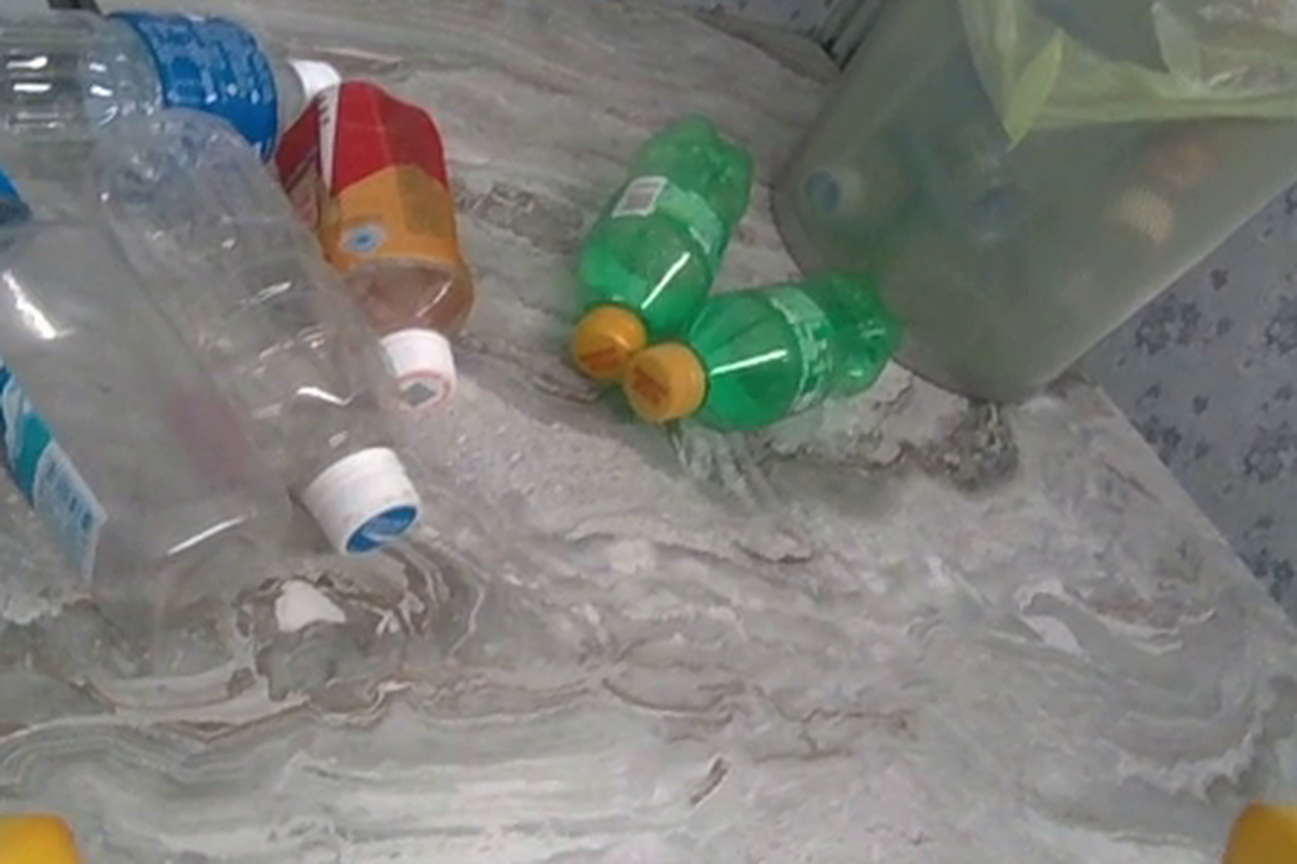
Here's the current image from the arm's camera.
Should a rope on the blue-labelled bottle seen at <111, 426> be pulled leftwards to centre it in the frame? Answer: no
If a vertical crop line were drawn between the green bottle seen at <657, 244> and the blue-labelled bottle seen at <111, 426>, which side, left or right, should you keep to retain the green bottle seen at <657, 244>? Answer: right
